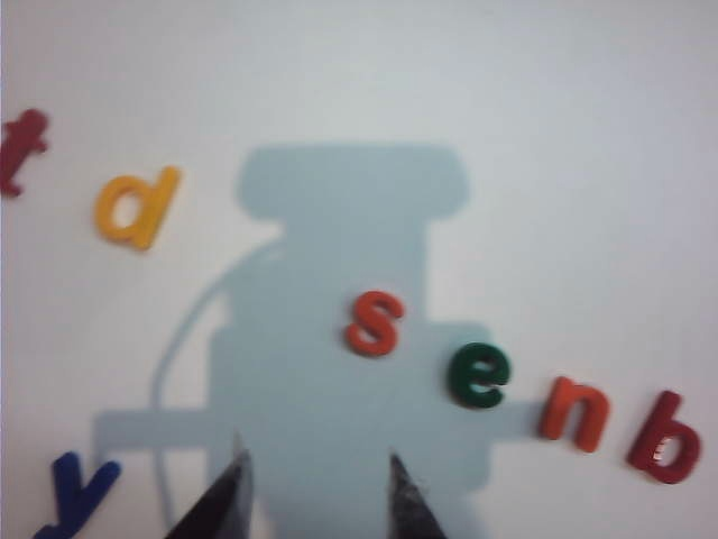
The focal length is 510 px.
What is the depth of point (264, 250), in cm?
19.2
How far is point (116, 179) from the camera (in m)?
0.187
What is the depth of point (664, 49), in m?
0.202
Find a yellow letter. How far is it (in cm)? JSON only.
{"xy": [155, 197], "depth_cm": 18.8}
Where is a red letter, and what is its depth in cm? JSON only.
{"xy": [659, 427], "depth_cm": 19.5}
